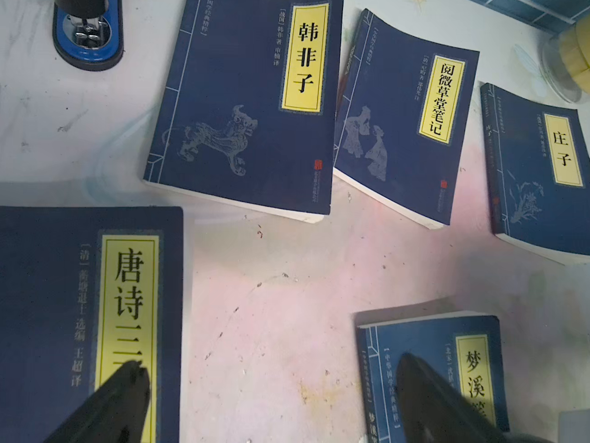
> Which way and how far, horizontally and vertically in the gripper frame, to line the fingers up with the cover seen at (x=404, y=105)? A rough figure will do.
Right by 13cm, up by 2cm.
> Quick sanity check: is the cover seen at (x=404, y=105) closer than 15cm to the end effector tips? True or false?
False.
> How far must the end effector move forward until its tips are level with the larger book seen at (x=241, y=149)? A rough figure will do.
15cm.
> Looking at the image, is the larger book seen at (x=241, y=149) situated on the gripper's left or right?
Left.
